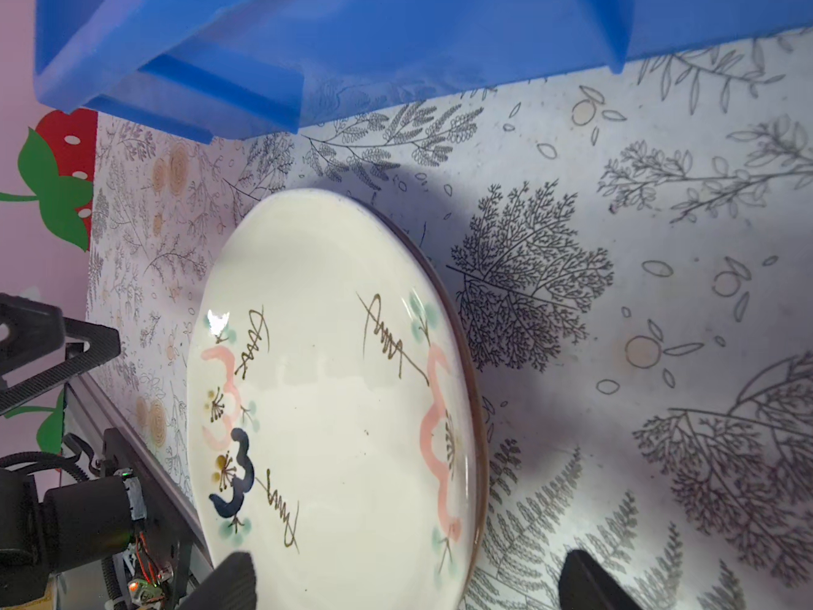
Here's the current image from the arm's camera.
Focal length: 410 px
If the right half of the photo were blacked out, could you still see the part of the blue plastic bin near (237, 61)? Format: JSON
Answer:
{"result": "yes"}
Swinging the camera right or left: which one points it more at the blue plastic bin near (237, 61)? Format: JSON
Answer:
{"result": "left"}
